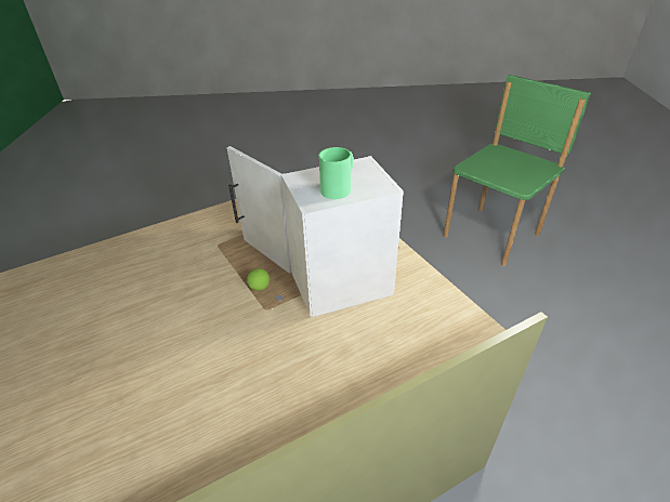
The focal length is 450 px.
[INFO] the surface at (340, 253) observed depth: 1.25m.
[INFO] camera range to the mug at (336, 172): 1.13m.
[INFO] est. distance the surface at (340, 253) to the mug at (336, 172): 0.24m.
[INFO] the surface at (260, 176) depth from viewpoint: 1.36m.
